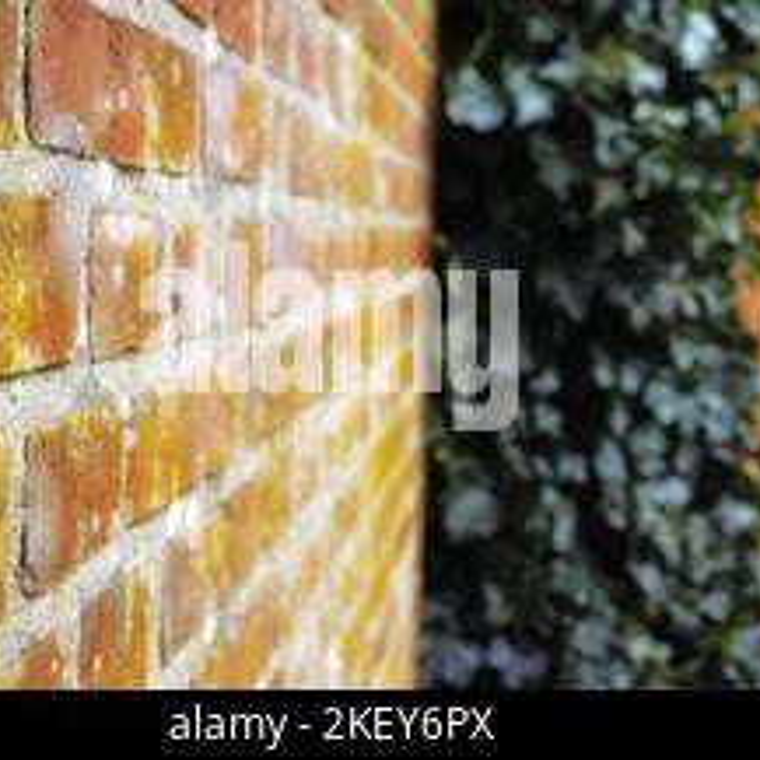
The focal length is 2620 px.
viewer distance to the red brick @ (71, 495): 0.987 meters.
